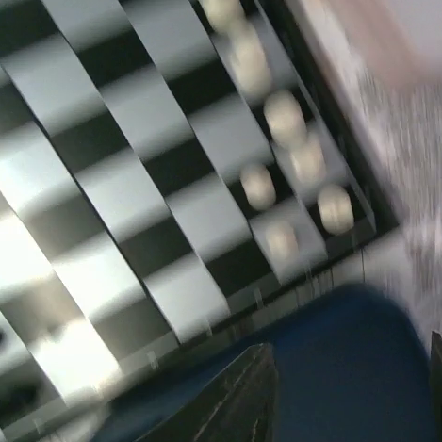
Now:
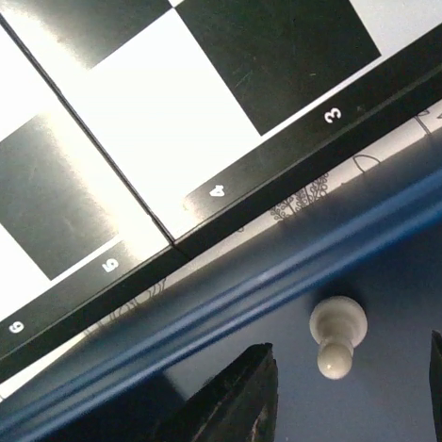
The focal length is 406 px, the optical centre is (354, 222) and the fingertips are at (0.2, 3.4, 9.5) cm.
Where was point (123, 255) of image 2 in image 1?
[157, 349]
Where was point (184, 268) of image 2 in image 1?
[180, 355]
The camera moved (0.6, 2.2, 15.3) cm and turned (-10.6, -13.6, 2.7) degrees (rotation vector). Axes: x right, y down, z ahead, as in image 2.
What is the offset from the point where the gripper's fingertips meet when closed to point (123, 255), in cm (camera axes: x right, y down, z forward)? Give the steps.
Same point in image 1: (157, 349)
Lens distortion: small
Corrected for the turn = (157, 349) rotated by (10.6, 13.6, -2.7) degrees = (275, 269)
Parallax in x = 275 - 123 = 152 px
Pixels from centre = 275 - 354 = -79 px
Depth = (focal length * move right - pixels from centre * move ahead) / parallax = (406 * 0.6 - (-79) * 15.3) / 152 = (243.6 - (-1208.7)) / 152 = 1452.3 / 152 = 9.6 cm
Right of the camera = (x - centre x) * depth / focal length = (123 - 354) * 9.6 / 406 = -5.5 cm
Down from the camera = (y - centre y) * depth / focal length = (255 - 222) * 9.6 / 406 = 0.8 cm
Offset = (right, down, depth) - fingertips = (-5.5, 0.8, 9.6) - (0.2, 3.4, 9.5) = (-5.7, -2.6, 0.1) cm
Would closing now pinch that exact spot? no
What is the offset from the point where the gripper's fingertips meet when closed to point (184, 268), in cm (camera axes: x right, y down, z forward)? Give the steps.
Same point in image 1: (180, 355)
Lens distortion: small
Corrected for the turn = (180, 355) rotated by (10.6, 13.6, -2.7) degrees = (294, 275)
Parallax in x = 294 - 184 = 110 px
Pixels from centre = 294 - 354 = -60 px
Depth = (focal length * move right - pixels from centre * move ahead) / parallax = (406 * 0.6 - (-60) * 15.3) / 110 = (243.6 - (-918)) / 110 = 1161.6 / 110 = 10.6 cm
Right of the camera = (x - centre x) * depth / focal length = (184 - 354) * 10.6 / 406 = -4.4 cm
Down from the camera = (y - centre y) * depth / focal length = (268 - 222) * 10.6 / 406 = 1.2 cm
Offset = (right, down, depth) - fingertips = (-4.4, 1.2, 10.6) - (0.2, 3.4, 9.5) = (-4.6, -2.2, 1.1) cm
Would closing now pinch that exact spot? no
